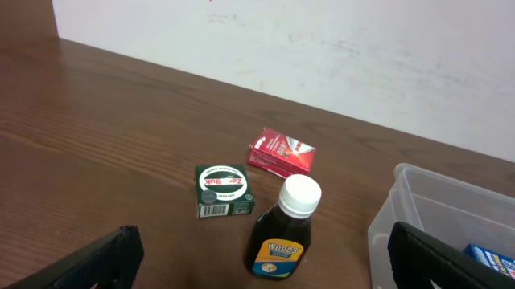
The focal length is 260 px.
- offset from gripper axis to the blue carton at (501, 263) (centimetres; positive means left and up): -26.4, -16.8
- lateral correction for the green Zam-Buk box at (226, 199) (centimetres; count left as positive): +3.6
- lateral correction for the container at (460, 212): right
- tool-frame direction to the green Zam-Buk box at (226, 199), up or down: down
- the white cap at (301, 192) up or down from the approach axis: down
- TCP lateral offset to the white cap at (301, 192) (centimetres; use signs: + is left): -3.2
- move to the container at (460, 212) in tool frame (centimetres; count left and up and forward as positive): -24.3, -13.8, +17.4
